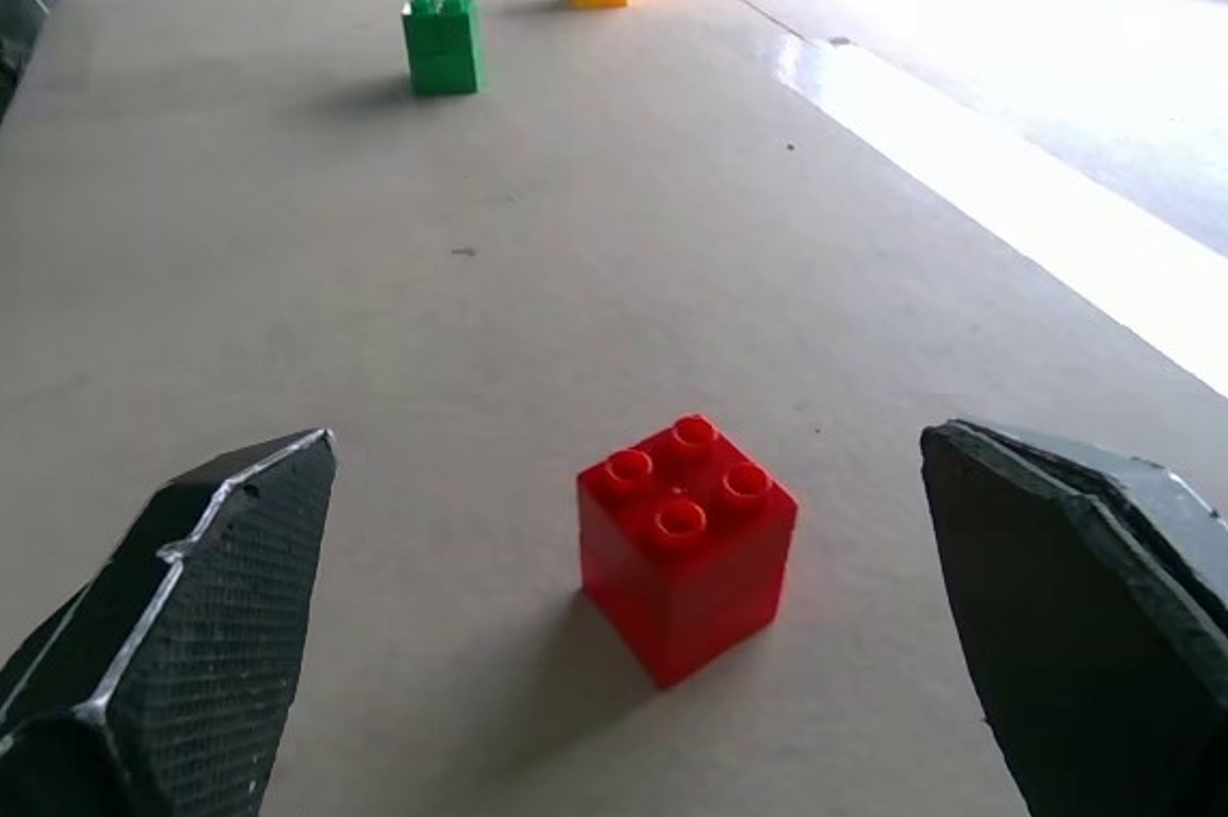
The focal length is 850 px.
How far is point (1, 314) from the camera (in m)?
0.278
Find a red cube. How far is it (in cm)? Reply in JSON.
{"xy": [689, 521], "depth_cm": 15.4}
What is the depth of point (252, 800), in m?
0.076
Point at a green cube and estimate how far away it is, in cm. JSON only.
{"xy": [439, 26], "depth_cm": 37.0}
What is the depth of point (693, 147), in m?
0.344
